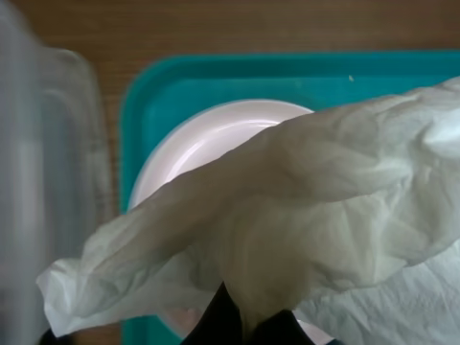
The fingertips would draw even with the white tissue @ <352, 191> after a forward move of 1.8 centimeters.
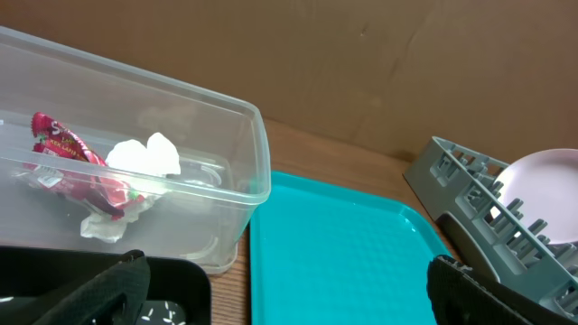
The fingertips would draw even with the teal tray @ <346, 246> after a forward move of 22.0 centimeters.
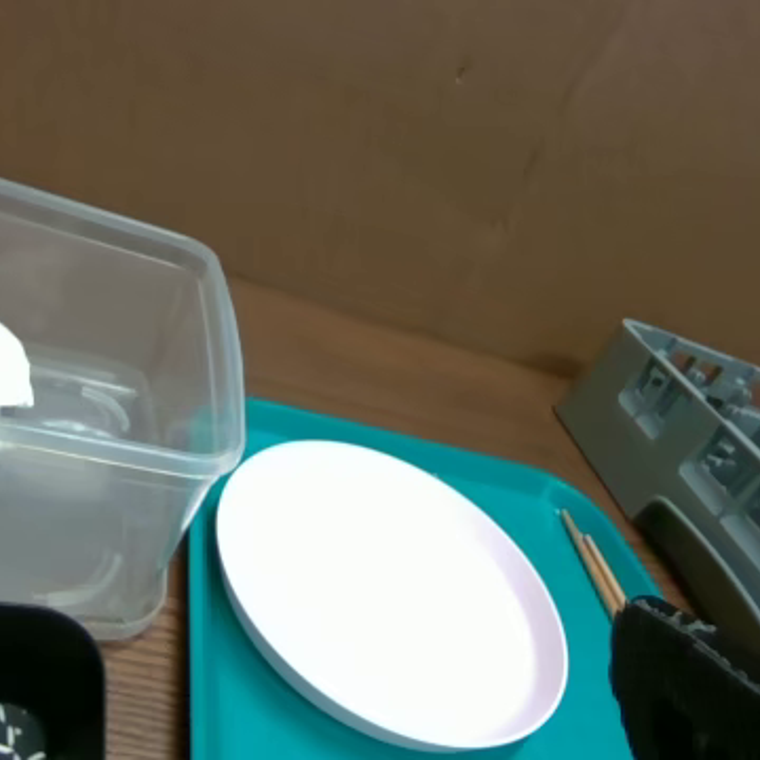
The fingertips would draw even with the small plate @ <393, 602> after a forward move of 18.7 centimeters.
